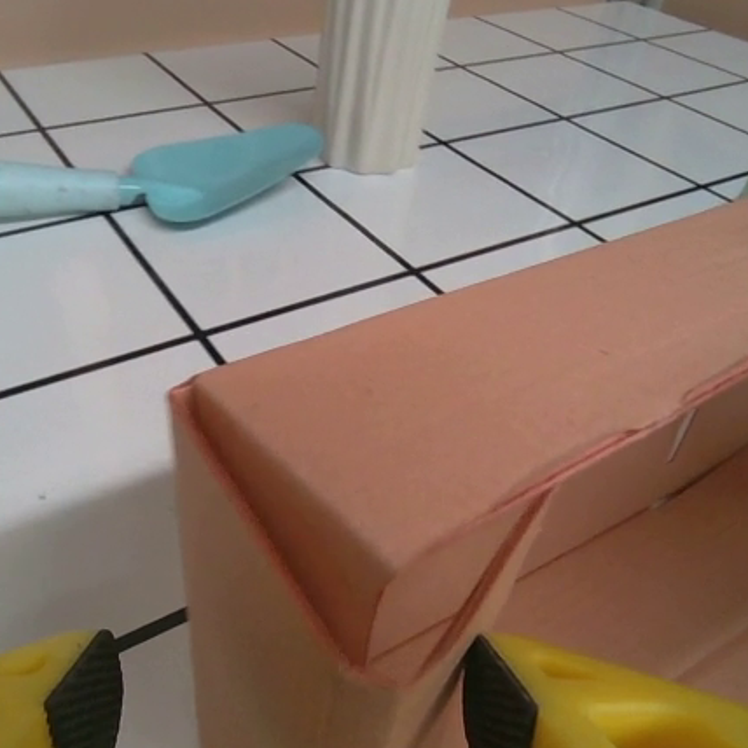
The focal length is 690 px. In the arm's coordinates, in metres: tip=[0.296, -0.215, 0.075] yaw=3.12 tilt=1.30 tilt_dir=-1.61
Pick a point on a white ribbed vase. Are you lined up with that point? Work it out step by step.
White ribbed vase: at (380, 42)
Going straight down, the gripper lands at: (292, 664)
Offset right in the image ~ 0.041 m
Offset up in the image ~ 0.298 m
Image right, in the arm's axes = (cos(yaw), sin(yaw)) = (cos(3.12), sin(3.12)) = (-1.000, 0.022)
Image up, in the arm's axes = (-sin(yaw), cos(yaw)) = (-0.022, -1.000)
Move = offset right * image right + offset up * image up = 0.041 * (-1.000, 0.022) + 0.298 * (-0.022, -1.000) = (-0.048, -0.297) m
New position = tip + move = (0.296, -0.215) + (-0.048, -0.297) = (0.248, -0.512) m
Distance to move = sqrt((-0.048)**2 + (-0.297)**2) = 0.301 m
Lined up (within 0.02 m)? 0.301 >= 0.02, so no
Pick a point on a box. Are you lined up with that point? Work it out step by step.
Box: at (558, 451)
Going straight down, the gripper lands at: (292, 664)
Offset right in the image ~ 0.025 m
Offset up in the image ~ 0.004 m
Image right, in the arm's axes = (cos(yaw), sin(yaw)) = (cos(3.12), sin(3.12)) = (-1.000, 0.022)
Image up, in the arm's axes = (-sin(yaw), cos(yaw)) = (-0.022, -1.000)
Move = offset right * image right + offset up * image up = 0.025 * (-1.000, 0.022) + 0.004 * (-0.022, -1.000) = (-0.025, -0.003) m
New position = tip + move = (0.296, -0.215) + (-0.025, -0.003) = (0.271, -0.218) m
Distance to move = sqrt((-0.025)**2 + (-0.003)**2) = 0.025 m
Lined up (within 0.02 m)? 0.025 >= 0.02, so no
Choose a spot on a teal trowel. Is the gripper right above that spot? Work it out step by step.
Teal trowel: at (193, 180)
Going straight down, the gripper lands at: (292, 664)
Offset right in the image ~ -0.042 m
Offset up in the image ~ 0.266 m
Image right, in the arm's axes = (cos(yaw), sin(yaw)) = (cos(3.12), sin(3.12)) = (-1.000, 0.022)
Image up, in the arm's axes = (-sin(yaw), cos(yaw)) = (-0.022, -1.000)
Move = offset right * image right + offset up * image up = -0.042 * (-1.000, 0.022) + 0.266 * (-0.022, -1.000) = (0.036, -0.267) m
New position = tip + move = (0.296, -0.215) + (0.036, -0.267) = (0.332, -0.482) m
Distance to move = sqrt(0.036**2 + (-0.267)**2) = 0.269 m
Lined up (within 0.02 m)? 0.269 >= 0.02, so no
